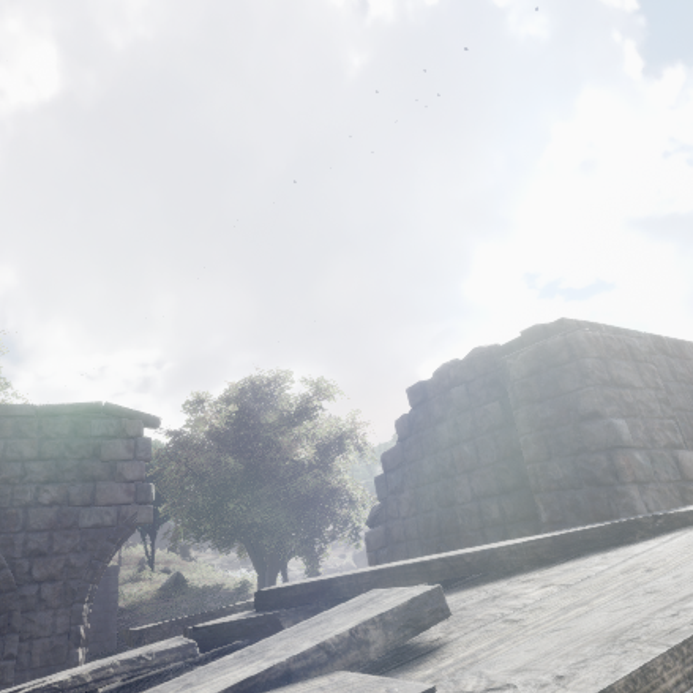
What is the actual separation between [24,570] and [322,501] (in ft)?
31.7

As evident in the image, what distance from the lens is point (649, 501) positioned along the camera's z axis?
6.04 metres

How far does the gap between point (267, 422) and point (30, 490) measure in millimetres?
10740

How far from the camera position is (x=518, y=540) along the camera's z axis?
346cm

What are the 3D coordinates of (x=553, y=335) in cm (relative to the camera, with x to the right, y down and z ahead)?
(276, -19, 732)

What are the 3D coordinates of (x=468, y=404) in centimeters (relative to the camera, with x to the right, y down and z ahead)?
(189, 90, 858)

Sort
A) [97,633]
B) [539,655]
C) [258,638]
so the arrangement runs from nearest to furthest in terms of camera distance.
[539,655] → [258,638] → [97,633]

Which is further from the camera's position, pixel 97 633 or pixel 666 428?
pixel 97 633

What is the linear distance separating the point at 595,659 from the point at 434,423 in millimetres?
8119

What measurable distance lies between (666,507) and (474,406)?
2.86 meters

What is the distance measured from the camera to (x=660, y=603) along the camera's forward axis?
1.58m

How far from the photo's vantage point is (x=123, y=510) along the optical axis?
966cm

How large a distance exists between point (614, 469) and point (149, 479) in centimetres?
3770

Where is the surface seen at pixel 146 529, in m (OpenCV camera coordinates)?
(-14.74, 13.19, 36.51)

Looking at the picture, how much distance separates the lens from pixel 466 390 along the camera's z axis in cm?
861

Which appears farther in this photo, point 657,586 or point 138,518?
point 138,518

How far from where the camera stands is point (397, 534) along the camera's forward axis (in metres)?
10.0

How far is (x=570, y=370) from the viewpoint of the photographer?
262 inches

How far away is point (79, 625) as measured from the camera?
8682 millimetres

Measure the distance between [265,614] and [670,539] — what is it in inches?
88.2

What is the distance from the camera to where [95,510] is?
370 inches

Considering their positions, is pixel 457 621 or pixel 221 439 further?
pixel 221 439

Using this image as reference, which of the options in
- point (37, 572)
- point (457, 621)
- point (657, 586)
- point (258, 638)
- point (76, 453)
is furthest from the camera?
point (76, 453)
